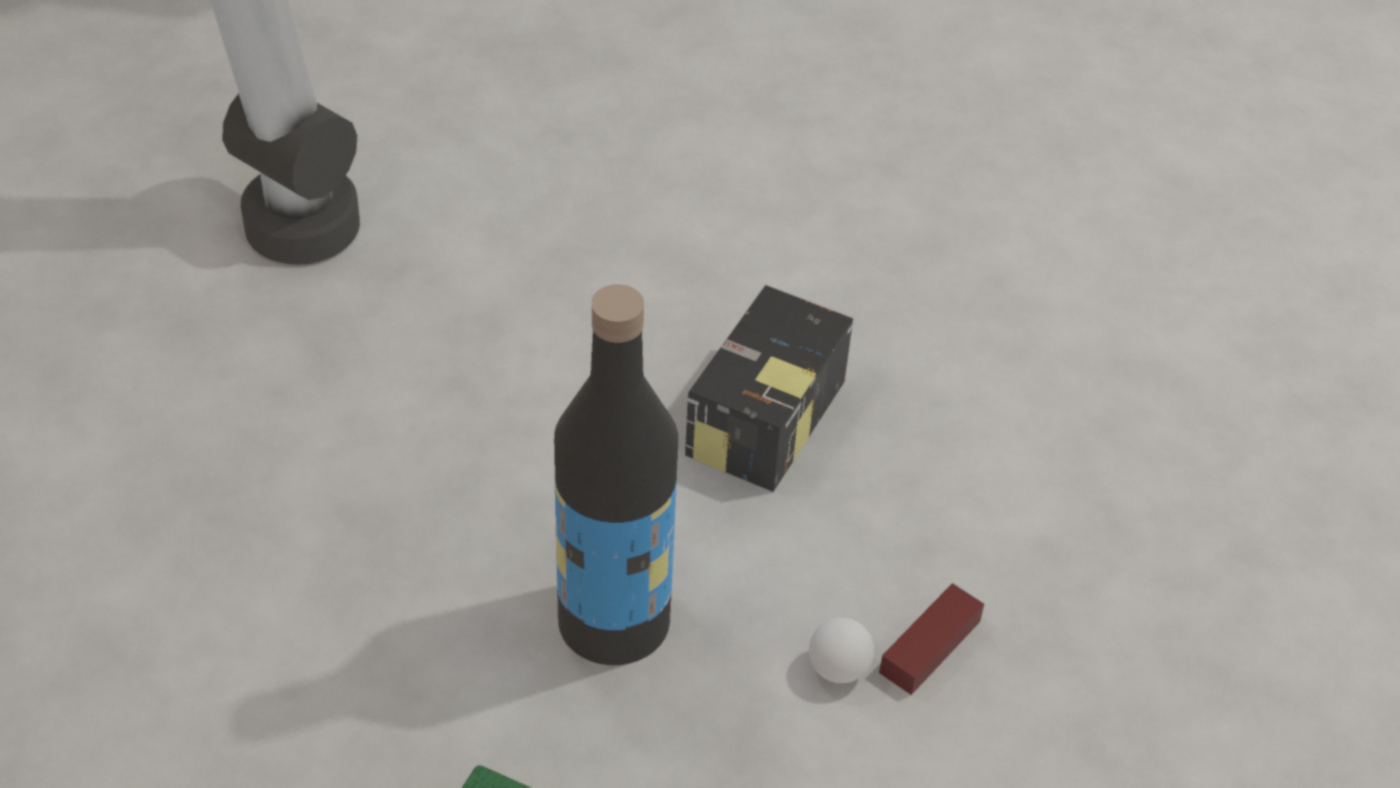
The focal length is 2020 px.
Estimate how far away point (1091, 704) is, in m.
1.332
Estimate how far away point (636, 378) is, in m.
1.174
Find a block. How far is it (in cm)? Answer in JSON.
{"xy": [931, 638], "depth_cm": 133.8}
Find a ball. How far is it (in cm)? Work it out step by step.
Location: (841, 650)
Opposite edges: (841, 617), (841, 682)
Size in pixels = 682 - 617 = 65 px
True size ~ 4.2 cm
Distance from the camera = focal length * true size / size in pixels = 2020 * 4.2 / 65 = 130.5 cm
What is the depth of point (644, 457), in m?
1.200
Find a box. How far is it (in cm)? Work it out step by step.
Location: (767, 387)
Opposite edges: (714, 467), (819, 305)
Size in pixels = sqrt((819 - 714)**2 + (467 - 305)**2) = 193 px
True size ~ 14.2 cm
Distance from the camera = focal length * true size / size in pixels = 2020 * 14.2 / 193 = 148.6 cm
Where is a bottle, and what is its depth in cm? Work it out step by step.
Location: (615, 495)
Opposite edges: (554, 475), (676, 475)
Size in pixels = 676 - 554 = 122 px
True size ~ 7.4 cm
Distance from the camera = focal length * true size / size in pixels = 2020 * 7.4 / 122 = 122.5 cm
